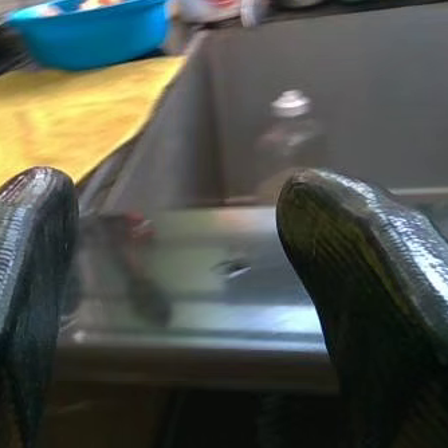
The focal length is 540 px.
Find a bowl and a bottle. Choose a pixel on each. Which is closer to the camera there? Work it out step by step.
Bowl: pixel (106, 42), depth ≈ 45.9 cm
Bottle: pixel (294, 142), depth ≈ 51.2 cm
Comparison: 45.9 < 51.2
Closer to the camera: bowl
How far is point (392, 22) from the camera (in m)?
0.546
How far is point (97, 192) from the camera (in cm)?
26.3
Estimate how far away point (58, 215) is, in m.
0.089
